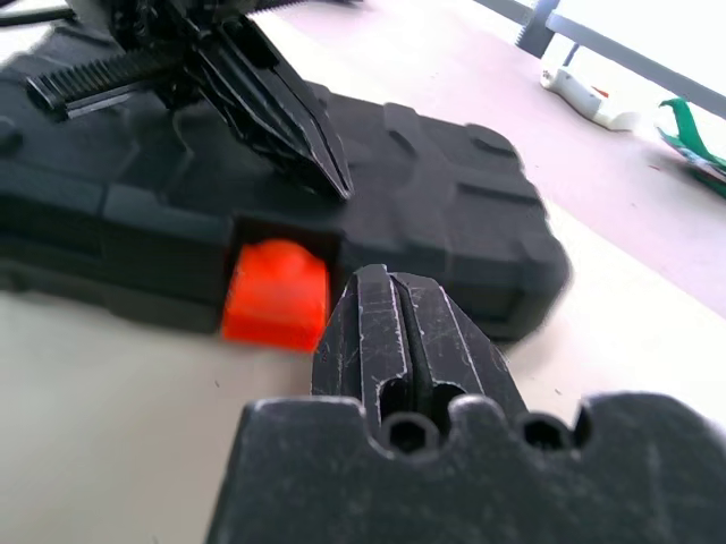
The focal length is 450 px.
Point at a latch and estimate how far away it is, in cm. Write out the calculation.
Pixel: (273, 295)
Endpoints: (271, 346), (287, 240)
Apparent size = sqrt((287 - 271)**2 + (346 - 240)**2) = 107 px
Physical size ~ 3.5 cm
Depth = focal length * physical size / apparent size = 450 * 3.5 / 107 = 14.7 cm
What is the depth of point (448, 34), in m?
0.63
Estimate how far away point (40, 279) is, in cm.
15.5
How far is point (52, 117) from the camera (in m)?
0.13
